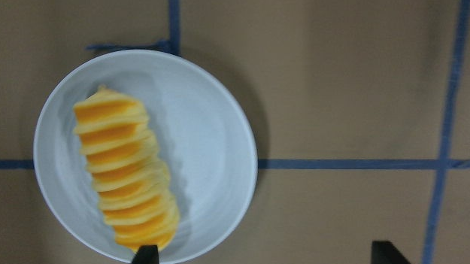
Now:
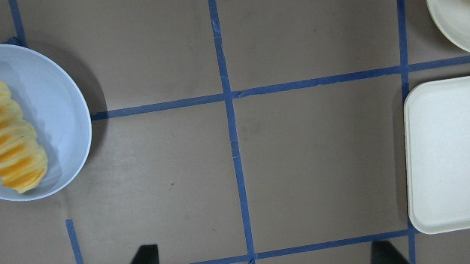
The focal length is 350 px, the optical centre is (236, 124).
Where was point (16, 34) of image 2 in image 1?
[168, 37]
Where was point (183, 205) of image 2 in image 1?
out of view
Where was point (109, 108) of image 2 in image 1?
[272, 155]
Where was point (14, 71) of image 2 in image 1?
[155, 88]
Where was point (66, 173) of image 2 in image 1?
[199, 233]
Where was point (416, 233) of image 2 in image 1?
out of view
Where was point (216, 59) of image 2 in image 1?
[441, 113]
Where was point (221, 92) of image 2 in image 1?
[435, 157]
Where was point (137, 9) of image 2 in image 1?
[348, 27]
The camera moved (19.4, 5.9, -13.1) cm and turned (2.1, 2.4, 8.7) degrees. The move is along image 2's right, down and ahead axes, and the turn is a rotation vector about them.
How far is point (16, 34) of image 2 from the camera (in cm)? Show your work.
In image 1: (168, 37)
Lens distortion: small
With the camera's turn undone = (168, 37) rotated by (-2.1, -2.4, -8.7) degrees = (142, 62)
Shift in x = 142 − 16 = 126 px
Pixels from centre = 142 − 236 = -94 px
Depth = (focal length × move right − pixels from centre × move ahead) / shift = (350 × 19.4 − (-94) × (-13.1)) / 126 = (6790 − 1231.4) / 126 = 5558.6 / 126 = 44.1 cm
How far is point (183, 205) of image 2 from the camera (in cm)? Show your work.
In image 1: out of view, so can't triangulate
Depth ≈ 49.1 cm
